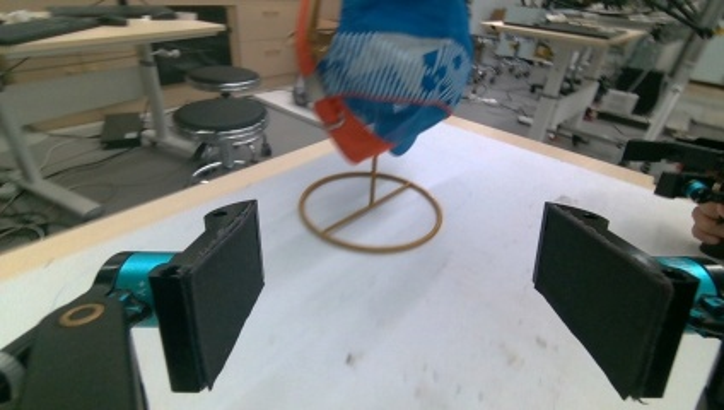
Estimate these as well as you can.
Does the spot at 521,31 lie farther from the camera than the spot at 64,24? (Y/N)

Y

the spot at 210,118 further from lens than the spot at 342,340
(Y/N)

Y

Which one is deeper in the image, the spot at 593,43 or the spot at 40,217?

That's the spot at 593,43.

Looking at this photo, what's the depth of the spot at 108,209 in m?

The spot at 108,209 sits about 1.44 m away.

Compute the norm of the vector from the spot at 521,31 to the spot at 64,24. Report lengths in m.

Estimated: 1.82 m.

The spot at 40,217 and the spot at 342,340: distance in m?

It's about 1.59 m.

